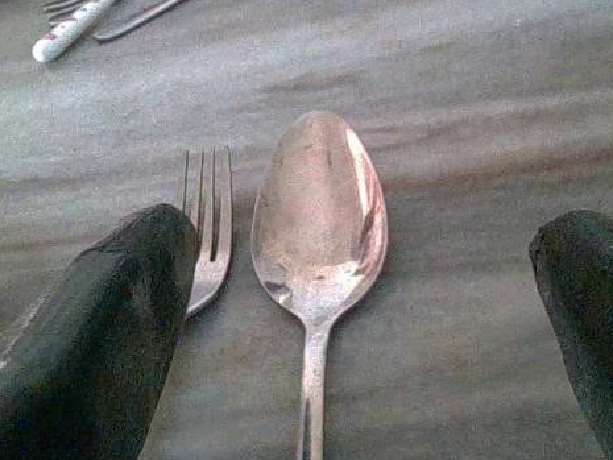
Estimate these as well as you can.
the spot at x=233, y=334/the spot at x=204, y=179 closer to camera:
the spot at x=233, y=334
distance camera to the spot at x=194, y=119:
8.7 in
depth margin the spot at x=79, y=174 over the spot at x=475, y=315:
3.2 in
distance between the spot at x=233, y=334 and the spot at x=79, y=174:
4.3 in
depth at the spot at x=293, y=446:
4.7 in
the spot at x=45, y=49 camera distance:
11.5 in
